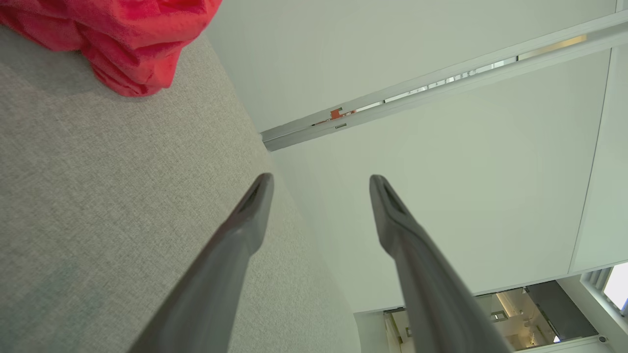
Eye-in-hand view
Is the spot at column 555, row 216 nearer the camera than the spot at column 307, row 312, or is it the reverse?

the spot at column 307, row 312

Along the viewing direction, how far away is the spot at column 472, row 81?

62.6 centimetres

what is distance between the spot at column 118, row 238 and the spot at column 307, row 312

31.7 centimetres

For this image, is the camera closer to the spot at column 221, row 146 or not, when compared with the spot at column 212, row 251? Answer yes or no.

no

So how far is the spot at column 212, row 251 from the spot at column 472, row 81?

76.3 centimetres

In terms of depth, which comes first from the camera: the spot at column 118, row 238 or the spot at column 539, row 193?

the spot at column 118, row 238

